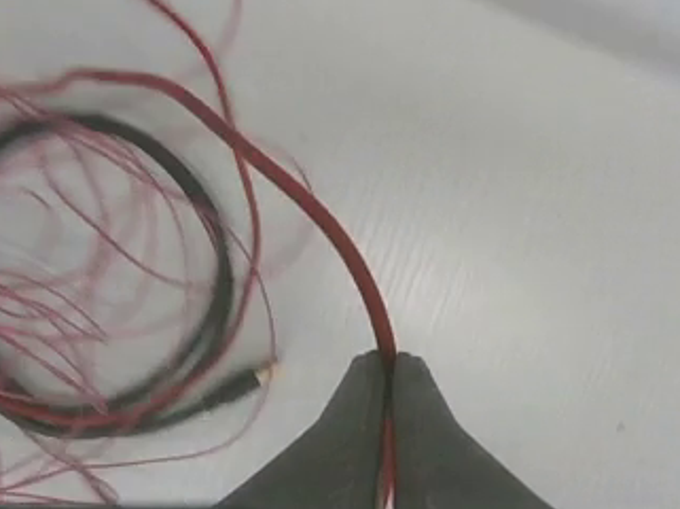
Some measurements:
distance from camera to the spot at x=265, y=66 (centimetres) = 39.5
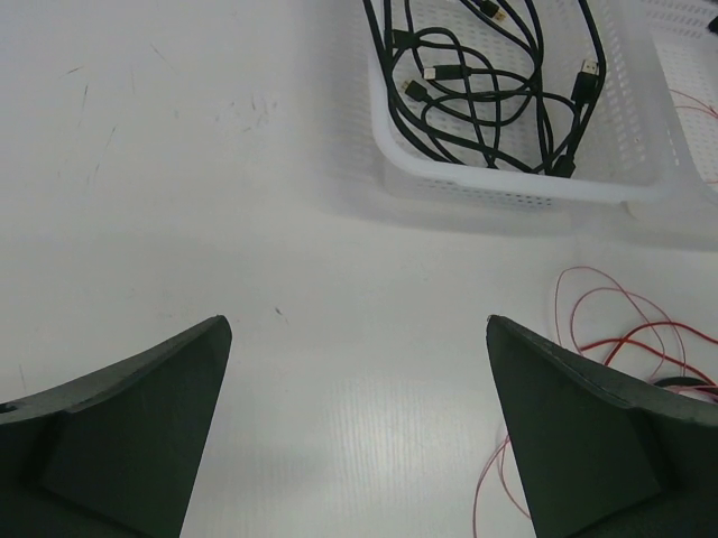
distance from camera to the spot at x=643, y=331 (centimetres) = 43.6
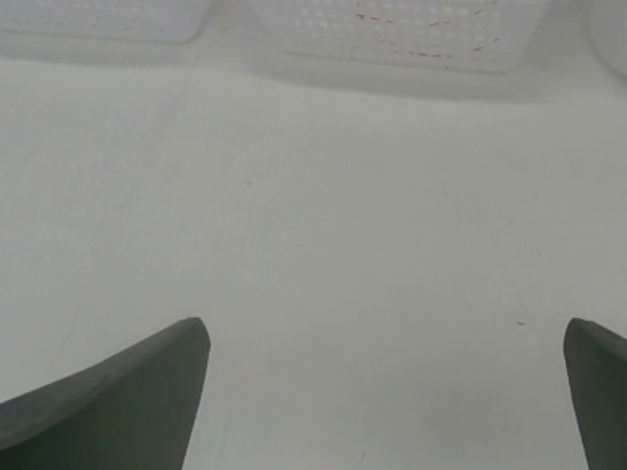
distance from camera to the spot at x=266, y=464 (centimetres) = 36.0
